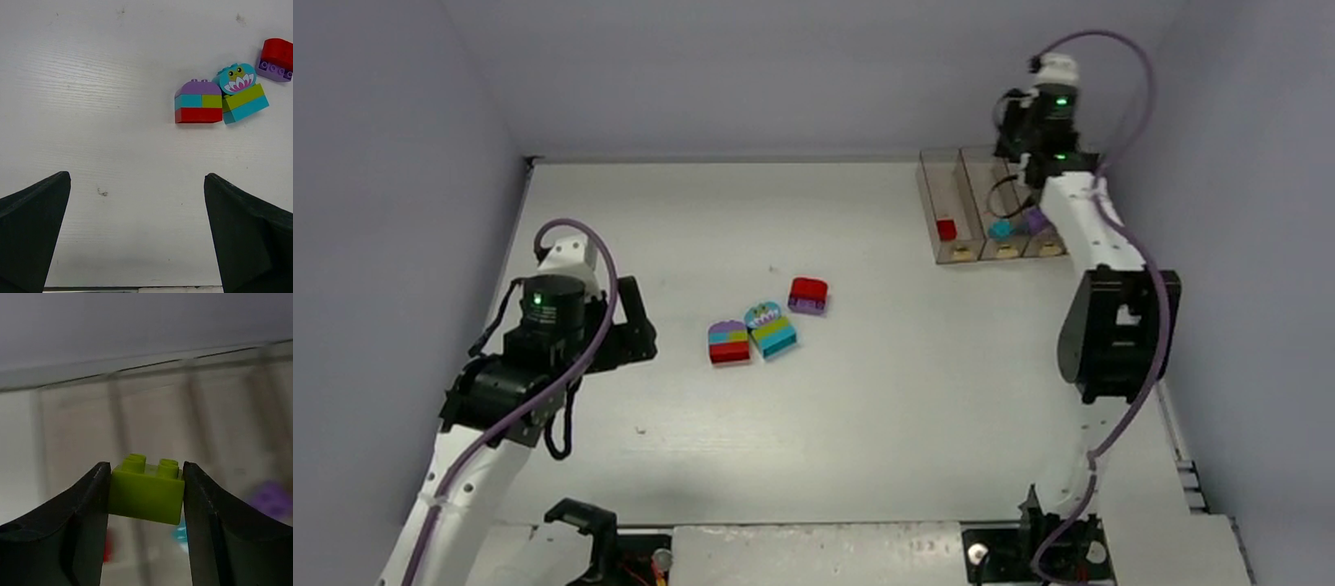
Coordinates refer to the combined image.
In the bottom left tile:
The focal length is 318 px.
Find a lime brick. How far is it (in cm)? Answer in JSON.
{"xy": [148, 492], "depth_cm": 13.0}
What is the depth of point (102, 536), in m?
0.119
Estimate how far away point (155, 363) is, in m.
0.380
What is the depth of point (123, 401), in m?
0.370
